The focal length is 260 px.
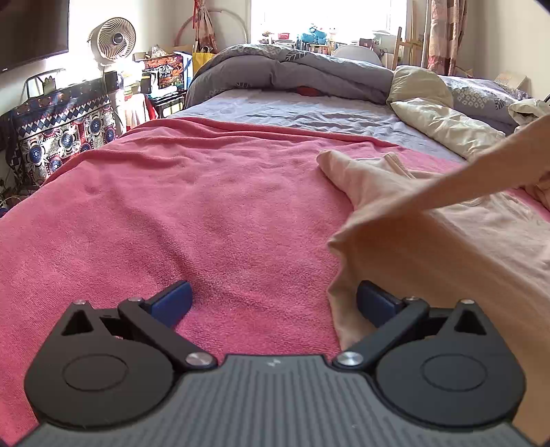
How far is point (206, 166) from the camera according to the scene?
11.44 inches

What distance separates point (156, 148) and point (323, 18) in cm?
303.4

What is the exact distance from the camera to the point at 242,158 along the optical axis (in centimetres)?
31.4

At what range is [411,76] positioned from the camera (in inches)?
28.88

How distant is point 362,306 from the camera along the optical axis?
0.405 ft

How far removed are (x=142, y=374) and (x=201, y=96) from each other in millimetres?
995

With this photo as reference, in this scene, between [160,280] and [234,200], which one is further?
[234,200]

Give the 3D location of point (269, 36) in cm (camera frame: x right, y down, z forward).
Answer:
(-8.0, -209.9, 232.7)

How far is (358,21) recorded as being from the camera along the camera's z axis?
215.7cm

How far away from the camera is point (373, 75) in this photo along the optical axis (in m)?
0.794

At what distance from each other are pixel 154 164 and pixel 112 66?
1244 mm

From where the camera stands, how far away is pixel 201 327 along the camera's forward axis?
120 millimetres

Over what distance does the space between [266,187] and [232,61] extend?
82.1 centimetres

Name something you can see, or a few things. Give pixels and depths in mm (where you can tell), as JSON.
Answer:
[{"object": "grey duvet", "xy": [292, 72], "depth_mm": 815}, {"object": "patterned cloth", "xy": [58, 131]}, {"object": "pink blanket", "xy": [165, 219], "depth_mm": 191}, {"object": "box", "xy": [165, 74], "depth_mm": 1519}, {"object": "beige shirt", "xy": [447, 248]}, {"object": "fan", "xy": [111, 40], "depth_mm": 807}]

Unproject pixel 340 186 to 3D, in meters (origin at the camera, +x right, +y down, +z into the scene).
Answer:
(0.064, -0.037, 0.250)

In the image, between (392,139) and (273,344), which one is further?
(392,139)

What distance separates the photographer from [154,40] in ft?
5.444

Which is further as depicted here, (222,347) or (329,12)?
(329,12)
